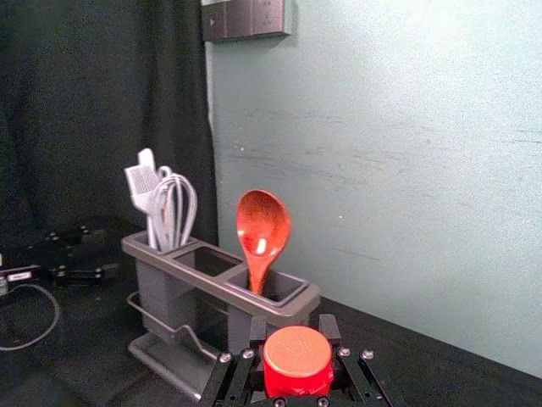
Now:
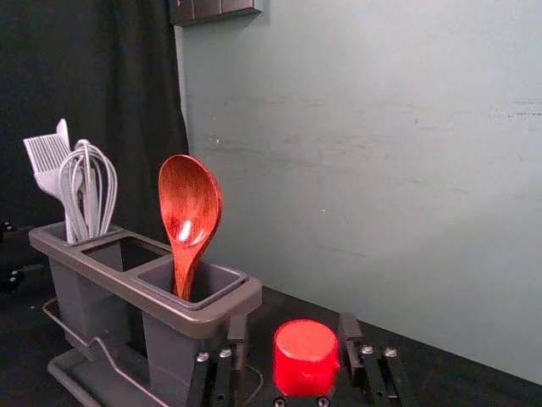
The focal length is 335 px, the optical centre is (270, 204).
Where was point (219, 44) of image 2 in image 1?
[248, 61]
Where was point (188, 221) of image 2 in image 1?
[262, 239]
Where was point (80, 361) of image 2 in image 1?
[154, 343]
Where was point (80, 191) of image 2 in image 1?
[163, 208]
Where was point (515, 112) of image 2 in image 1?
[516, 138]
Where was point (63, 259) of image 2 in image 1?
[155, 262]
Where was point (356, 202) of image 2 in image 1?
[371, 210]
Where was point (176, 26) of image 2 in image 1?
[207, 43]
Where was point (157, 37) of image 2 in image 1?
[190, 53]
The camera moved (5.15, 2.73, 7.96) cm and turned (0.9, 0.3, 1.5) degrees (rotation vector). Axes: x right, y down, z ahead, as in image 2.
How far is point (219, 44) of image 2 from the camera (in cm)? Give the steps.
Match in image 1: (248, 61)
Lens distortion: small
With the camera's turn undone = (248, 61) rotated by (-0.9, -0.3, -1.5) degrees = (243, 68)
Shift in x = 243 - 219 = 24 px
Pixels from centre = 243 - 270 = -27 px
Depth = (focal length * move right - pixels from centre * move ahead) / shift = (335 * 5.15 - (-27) * 7.96) / 24 = (1725.25 - (-214.92)) / 24 = 1940.17 / 24 = 80.8 cm
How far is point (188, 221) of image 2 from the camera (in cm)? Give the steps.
Match in image 1: (262, 239)
Lens distortion: small
With the camera's turn undone = (262, 239) rotated by (-0.9, -0.3, -1.5) degrees = (261, 245)
Shift in x = 261 - 188 = 73 px
Pixels from centre = 261 - 270 = -9 px
Depth = (focal length * move right - pixels from centre * move ahead) / shift = (335 * 5.15 - (-9) * 7.96) / 73 = (1725.25 - (-71.64)) / 73 = 1796.89 / 73 = 24.6 cm
